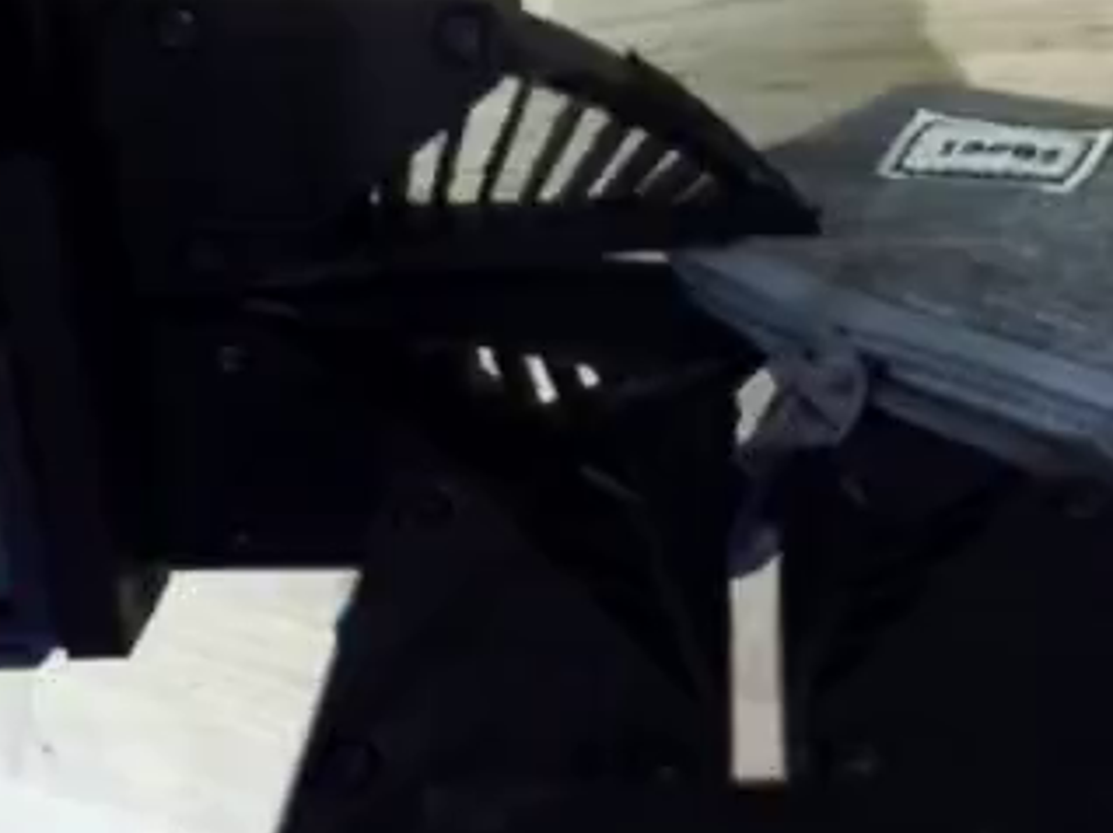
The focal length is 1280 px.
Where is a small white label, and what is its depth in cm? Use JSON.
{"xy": [950, 145], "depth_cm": 23.0}
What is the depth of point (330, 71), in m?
0.160
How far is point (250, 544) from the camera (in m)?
0.184
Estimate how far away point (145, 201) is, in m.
0.164
